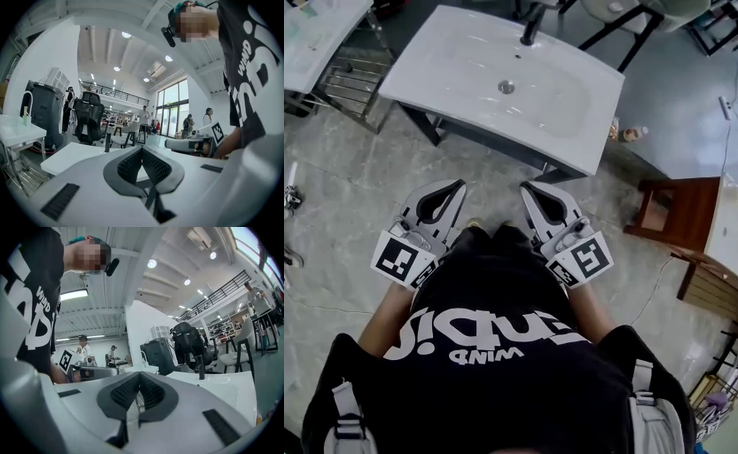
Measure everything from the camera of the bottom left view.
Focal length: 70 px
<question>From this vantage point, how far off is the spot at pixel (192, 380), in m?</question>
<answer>Around 0.385 metres.</answer>
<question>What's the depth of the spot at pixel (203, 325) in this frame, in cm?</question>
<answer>Estimated at 401.2 centimetres.</answer>
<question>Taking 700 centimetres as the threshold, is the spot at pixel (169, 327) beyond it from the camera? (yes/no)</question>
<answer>no</answer>
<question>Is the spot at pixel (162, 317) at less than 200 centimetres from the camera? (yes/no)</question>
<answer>no</answer>
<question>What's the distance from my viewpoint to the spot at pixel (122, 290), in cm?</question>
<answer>Around 162.1 centimetres.</answer>
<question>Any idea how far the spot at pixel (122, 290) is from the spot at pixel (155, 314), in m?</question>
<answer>2.222 metres or so.</answer>
